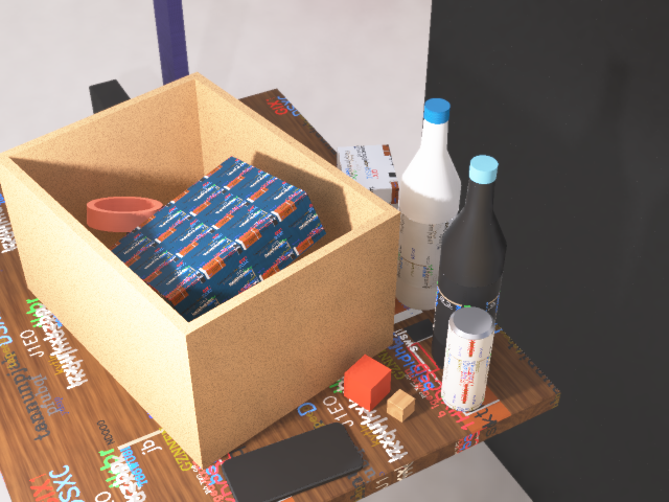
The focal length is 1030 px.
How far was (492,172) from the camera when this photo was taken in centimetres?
111.7

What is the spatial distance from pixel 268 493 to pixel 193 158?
20.93 inches

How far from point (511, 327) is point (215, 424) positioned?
953 mm

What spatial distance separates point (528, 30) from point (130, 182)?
26.59 inches

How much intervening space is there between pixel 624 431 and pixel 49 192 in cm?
103.0

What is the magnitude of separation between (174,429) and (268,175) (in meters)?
0.319

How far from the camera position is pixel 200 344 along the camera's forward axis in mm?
1063

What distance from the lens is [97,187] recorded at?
1.384 meters

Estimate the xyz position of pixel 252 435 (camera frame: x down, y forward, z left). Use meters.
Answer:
(0.217, 1.218, 0.097)

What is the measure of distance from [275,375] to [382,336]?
178 mm

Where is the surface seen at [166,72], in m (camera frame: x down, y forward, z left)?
(-0.471, 2.743, 0.443)

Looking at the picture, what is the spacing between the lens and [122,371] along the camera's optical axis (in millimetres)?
1251

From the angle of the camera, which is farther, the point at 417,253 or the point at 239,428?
the point at 417,253

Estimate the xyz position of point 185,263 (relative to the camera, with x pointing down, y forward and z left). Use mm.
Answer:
(14, 1168, 168)

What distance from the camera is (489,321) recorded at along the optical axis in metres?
1.177

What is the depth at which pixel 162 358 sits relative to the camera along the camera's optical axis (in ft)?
3.678

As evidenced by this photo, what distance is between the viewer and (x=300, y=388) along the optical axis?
4.059ft

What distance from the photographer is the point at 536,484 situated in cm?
209.3

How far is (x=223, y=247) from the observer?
45.83 inches
